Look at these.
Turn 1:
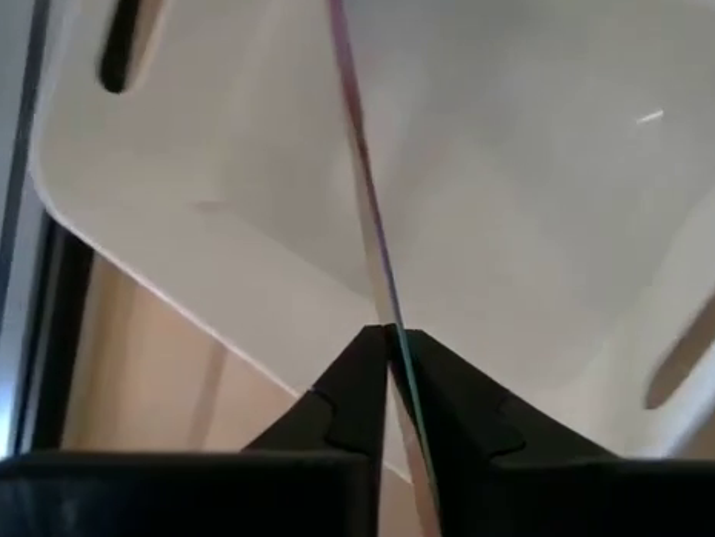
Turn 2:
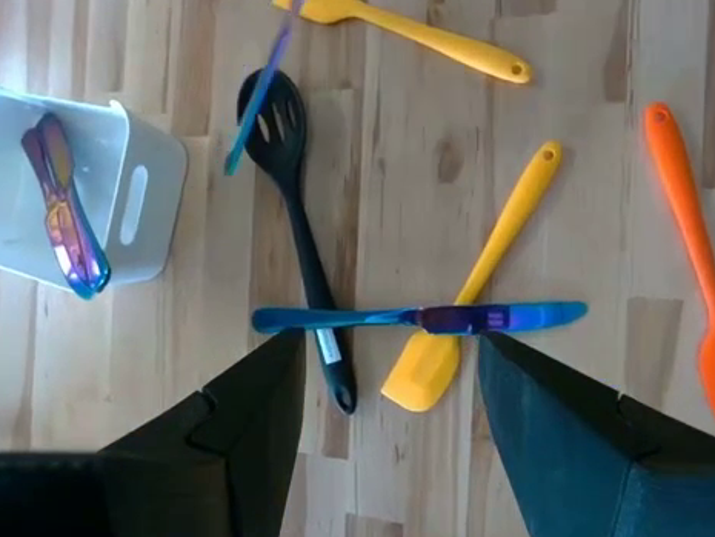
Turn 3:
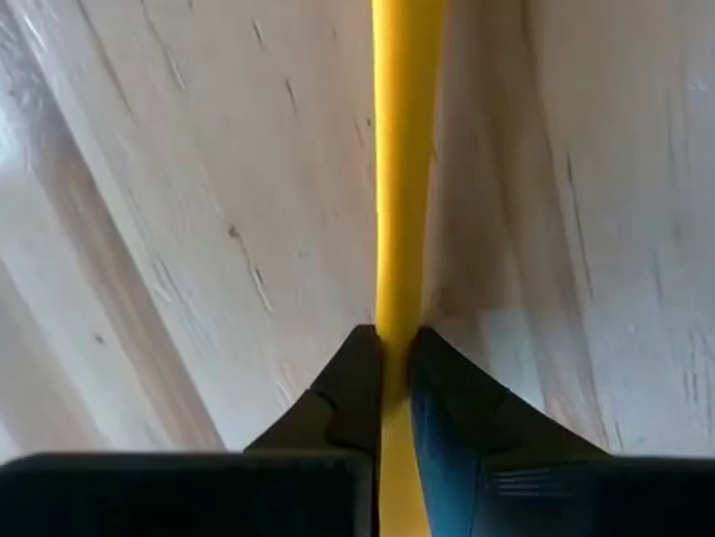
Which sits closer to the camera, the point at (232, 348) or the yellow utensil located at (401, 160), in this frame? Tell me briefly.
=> Looks like the yellow utensil located at (401, 160).
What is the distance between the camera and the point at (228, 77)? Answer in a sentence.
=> That's 3.6 in.
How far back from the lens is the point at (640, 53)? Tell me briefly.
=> Around 3.1 in.
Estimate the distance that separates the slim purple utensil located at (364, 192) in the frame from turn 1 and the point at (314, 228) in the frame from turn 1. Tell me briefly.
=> approx 1.1 in
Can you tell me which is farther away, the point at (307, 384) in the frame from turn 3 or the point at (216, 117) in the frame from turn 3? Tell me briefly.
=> Farther: the point at (307, 384) in the frame from turn 3
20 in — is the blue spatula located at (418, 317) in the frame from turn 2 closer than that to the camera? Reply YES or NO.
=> YES.
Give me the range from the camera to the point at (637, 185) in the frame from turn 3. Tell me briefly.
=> About 3.5 in.
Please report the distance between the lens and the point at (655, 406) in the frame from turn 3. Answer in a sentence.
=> The depth is 4.2 in.
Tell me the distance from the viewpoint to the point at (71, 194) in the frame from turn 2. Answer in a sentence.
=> It's about 14.5 in away.
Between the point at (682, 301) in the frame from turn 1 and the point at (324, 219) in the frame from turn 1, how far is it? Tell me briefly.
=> Roughly 5.2 in.
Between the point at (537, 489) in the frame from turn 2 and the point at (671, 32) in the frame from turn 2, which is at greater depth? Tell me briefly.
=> Farther: the point at (671, 32) in the frame from turn 2
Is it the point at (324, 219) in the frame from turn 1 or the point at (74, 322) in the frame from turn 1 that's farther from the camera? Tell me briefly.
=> the point at (74, 322) in the frame from turn 1
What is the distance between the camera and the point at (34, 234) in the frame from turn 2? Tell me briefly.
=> About 17.9 in from the camera.
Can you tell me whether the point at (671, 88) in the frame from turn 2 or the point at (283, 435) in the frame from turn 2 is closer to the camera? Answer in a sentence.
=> The point at (283, 435) in the frame from turn 2 sits closer.
